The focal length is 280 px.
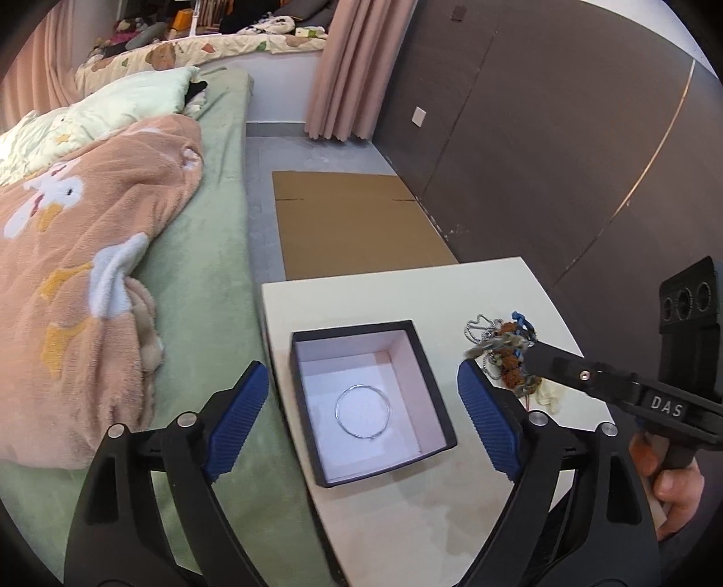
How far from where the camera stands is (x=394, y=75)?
1.308 metres

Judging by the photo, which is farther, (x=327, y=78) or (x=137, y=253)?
(x=327, y=78)

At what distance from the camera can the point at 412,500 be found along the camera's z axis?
0.631 ft

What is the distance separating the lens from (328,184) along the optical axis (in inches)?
49.08

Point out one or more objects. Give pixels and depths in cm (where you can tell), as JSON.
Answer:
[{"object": "open black box", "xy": [353, 332], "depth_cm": 22.7}, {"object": "dark panelled wall", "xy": [565, 158], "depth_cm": 59.4}, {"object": "green cover", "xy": [204, 271], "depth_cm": 28.7}, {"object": "peach blanket", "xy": [82, 253]}, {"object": "thin silver hoop", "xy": [363, 418]}, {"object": "white table", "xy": [452, 289], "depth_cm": 36.5}]

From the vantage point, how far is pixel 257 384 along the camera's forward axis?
0.098 m

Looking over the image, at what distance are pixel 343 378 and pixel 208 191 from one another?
0.353 m

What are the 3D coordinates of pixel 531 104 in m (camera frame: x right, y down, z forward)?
(0.564, -0.616, 0.641)

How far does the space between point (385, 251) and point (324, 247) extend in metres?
0.234

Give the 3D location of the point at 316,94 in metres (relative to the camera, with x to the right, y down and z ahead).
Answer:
(-0.247, -1.059, 1.226)

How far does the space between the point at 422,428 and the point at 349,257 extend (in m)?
0.812

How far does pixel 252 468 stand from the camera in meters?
0.183

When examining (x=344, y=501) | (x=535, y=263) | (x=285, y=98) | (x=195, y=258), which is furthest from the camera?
(x=285, y=98)

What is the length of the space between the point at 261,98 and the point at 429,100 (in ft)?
3.041

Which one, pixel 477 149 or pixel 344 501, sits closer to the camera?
pixel 344 501

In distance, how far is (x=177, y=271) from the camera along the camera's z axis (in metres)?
0.275

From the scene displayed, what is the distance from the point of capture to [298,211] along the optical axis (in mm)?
1077

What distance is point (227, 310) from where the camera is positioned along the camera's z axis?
26.8cm
